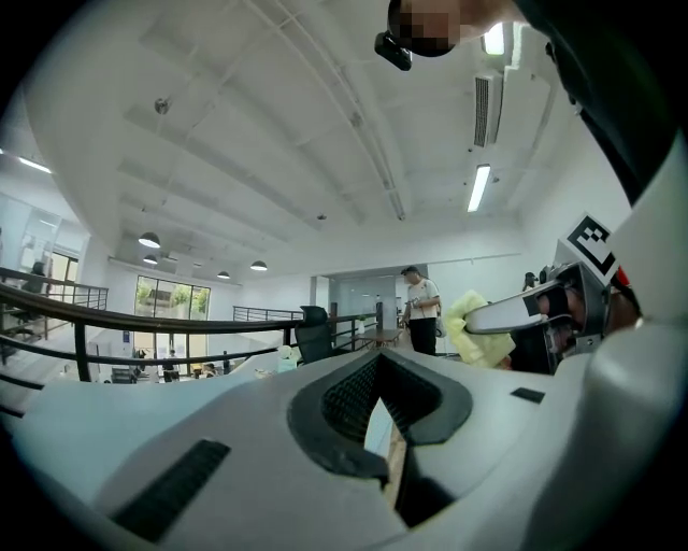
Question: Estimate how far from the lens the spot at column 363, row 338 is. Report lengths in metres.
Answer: Around 2.14 metres.

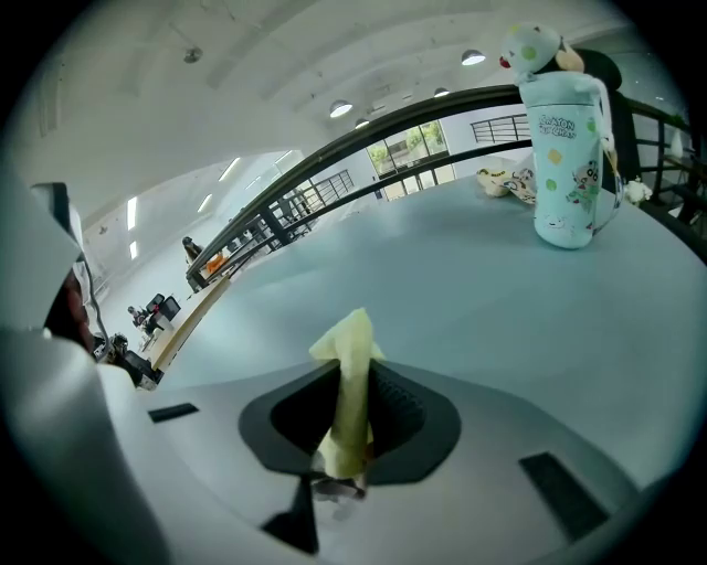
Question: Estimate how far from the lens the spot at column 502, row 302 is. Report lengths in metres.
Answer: Around 0.11 metres.

